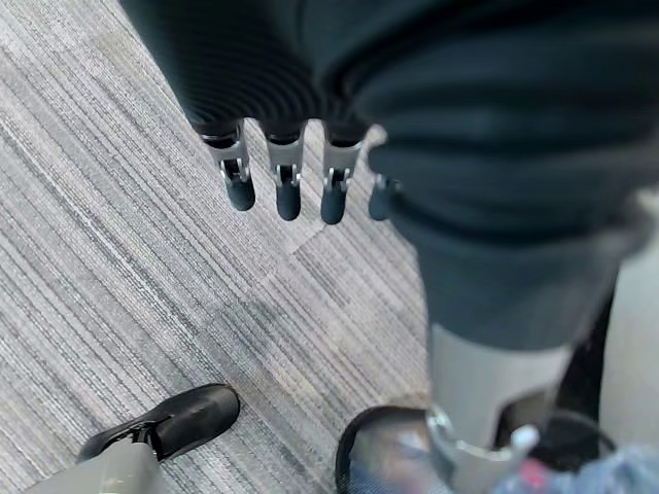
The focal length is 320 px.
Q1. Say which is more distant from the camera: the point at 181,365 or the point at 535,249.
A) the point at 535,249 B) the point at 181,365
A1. B)

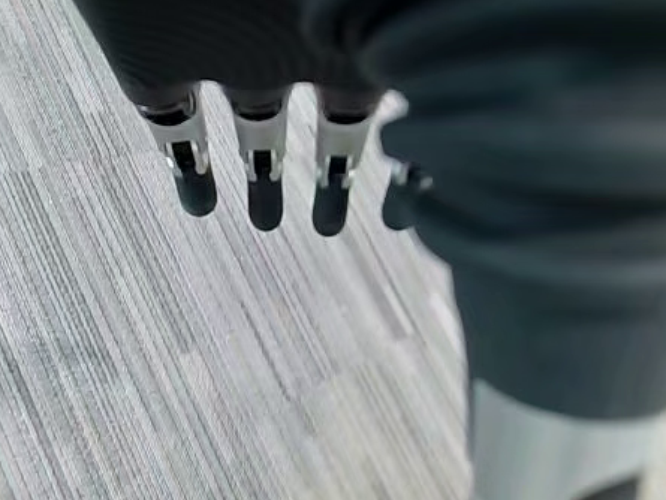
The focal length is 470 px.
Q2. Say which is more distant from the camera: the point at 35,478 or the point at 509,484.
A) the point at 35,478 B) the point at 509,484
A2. A)

